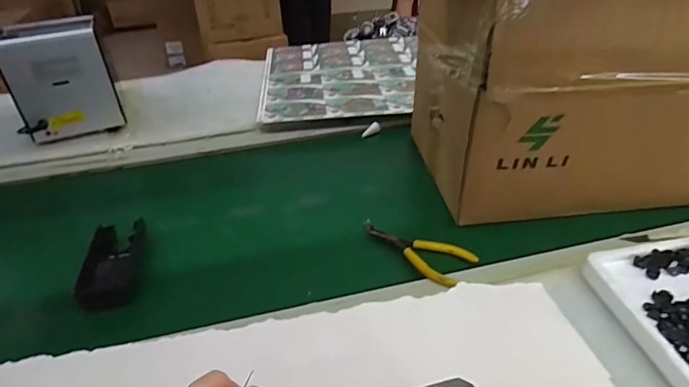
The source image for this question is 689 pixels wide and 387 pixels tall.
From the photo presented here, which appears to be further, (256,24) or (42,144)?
(256,24)

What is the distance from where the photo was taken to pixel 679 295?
36.2 cm

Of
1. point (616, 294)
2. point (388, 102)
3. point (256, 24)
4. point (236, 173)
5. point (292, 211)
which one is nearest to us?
point (616, 294)

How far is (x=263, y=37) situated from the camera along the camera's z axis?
2.08 meters

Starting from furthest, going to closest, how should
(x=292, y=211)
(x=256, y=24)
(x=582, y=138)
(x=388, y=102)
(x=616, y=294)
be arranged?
(x=256, y=24)
(x=388, y=102)
(x=292, y=211)
(x=582, y=138)
(x=616, y=294)

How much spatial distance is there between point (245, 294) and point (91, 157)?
0.37 meters

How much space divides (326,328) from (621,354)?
0.22 metres

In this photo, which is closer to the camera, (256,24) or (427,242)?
(427,242)

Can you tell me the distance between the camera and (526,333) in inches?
13.67

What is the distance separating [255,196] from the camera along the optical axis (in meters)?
0.54

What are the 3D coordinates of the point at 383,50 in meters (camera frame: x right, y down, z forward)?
(0.080, -0.290, 0.910)

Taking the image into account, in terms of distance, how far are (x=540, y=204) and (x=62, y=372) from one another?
457 mm

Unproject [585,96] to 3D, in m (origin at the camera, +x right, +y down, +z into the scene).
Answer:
(0.207, -0.083, 0.384)

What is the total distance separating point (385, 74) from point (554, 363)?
0.57 meters

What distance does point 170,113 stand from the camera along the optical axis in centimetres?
66.8

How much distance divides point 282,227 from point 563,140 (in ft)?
0.97

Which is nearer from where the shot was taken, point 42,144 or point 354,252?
point 354,252

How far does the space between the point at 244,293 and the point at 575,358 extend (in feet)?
0.91

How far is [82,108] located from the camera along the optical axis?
0.63 meters

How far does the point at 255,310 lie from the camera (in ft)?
1.30

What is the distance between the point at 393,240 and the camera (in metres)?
0.46

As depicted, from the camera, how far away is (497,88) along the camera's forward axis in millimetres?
380

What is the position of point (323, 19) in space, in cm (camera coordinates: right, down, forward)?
(-11.0, -90.0, 231.8)
